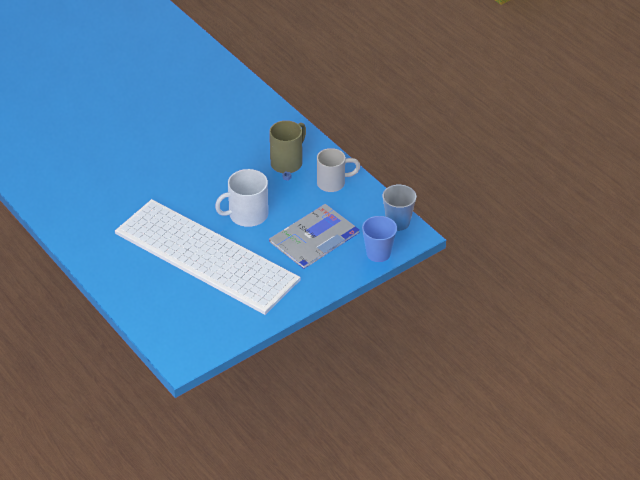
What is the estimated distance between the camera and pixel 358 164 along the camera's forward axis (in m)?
3.678

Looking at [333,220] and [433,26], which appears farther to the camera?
[433,26]

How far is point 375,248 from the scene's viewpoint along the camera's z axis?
11.427ft

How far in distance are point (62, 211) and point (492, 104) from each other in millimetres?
2013

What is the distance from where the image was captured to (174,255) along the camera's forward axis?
3.513 meters

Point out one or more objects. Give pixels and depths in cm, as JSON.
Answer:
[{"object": "mug", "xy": [333, 169], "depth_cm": 363.8}]

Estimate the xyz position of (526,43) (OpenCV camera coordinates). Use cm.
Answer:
(72.6, -69.1, 546.0)

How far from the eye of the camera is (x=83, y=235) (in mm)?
3583

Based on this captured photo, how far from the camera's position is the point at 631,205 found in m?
4.871

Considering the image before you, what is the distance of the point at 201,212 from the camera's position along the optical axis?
3.638 m

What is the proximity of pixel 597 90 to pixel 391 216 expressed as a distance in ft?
6.354

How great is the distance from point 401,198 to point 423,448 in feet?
2.918

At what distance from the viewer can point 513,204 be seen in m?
4.874

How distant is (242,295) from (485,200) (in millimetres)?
1632

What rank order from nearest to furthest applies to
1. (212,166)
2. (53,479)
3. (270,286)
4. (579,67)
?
(270,286) → (212,166) → (53,479) → (579,67)

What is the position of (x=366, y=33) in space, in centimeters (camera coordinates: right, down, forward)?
(16.5, -73.1, 550.0)

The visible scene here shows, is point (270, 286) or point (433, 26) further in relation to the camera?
point (433, 26)

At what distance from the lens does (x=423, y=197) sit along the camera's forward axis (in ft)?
16.064
